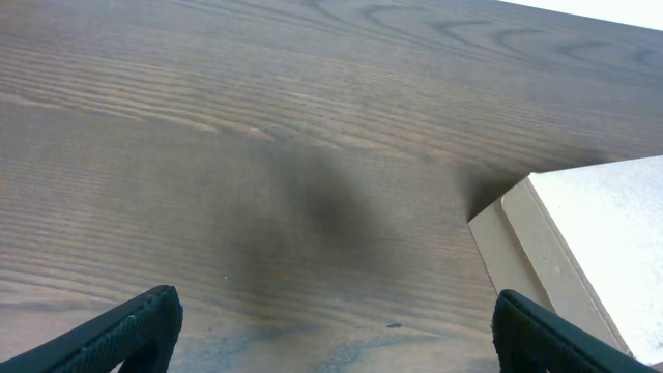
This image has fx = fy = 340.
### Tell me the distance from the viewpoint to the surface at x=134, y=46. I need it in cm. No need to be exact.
The surface at x=134, y=46 sits about 41 cm away.

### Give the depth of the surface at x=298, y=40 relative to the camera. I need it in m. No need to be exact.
Around 0.45 m.

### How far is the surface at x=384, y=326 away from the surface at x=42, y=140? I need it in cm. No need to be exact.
It comes to 37 cm.

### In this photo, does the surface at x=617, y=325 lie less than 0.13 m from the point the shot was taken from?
no

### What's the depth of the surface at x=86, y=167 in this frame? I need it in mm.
323 mm, roughly.

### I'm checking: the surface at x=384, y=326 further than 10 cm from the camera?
yes

